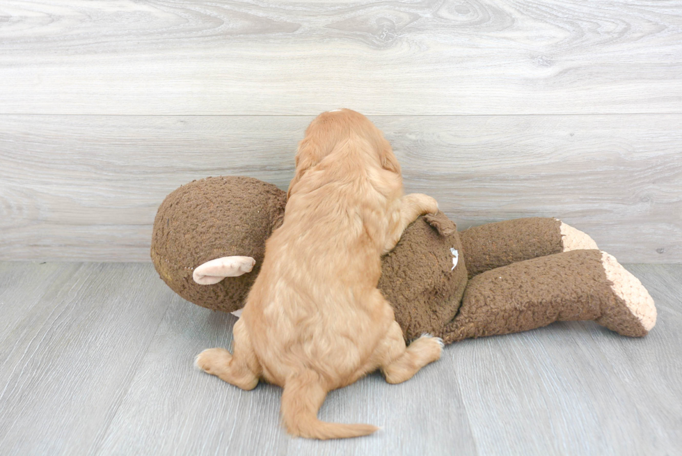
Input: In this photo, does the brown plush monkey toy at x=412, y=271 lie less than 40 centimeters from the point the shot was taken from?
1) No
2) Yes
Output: 1)
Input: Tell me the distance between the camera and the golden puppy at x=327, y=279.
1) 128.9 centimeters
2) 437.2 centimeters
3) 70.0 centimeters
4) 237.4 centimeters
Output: 3)
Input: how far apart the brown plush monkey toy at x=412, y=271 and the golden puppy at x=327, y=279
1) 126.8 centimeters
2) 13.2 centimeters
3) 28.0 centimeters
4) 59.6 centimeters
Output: 2)
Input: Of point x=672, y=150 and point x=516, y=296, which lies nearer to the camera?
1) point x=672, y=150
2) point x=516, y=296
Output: 2)
